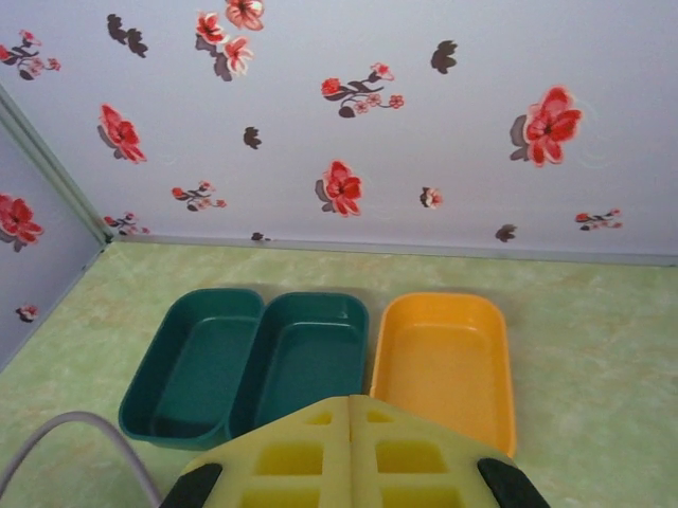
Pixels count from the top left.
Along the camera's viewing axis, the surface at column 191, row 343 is 0.680 metres out.
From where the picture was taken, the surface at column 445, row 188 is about 0.678 metres away.
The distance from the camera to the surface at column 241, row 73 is 0.618 metres.
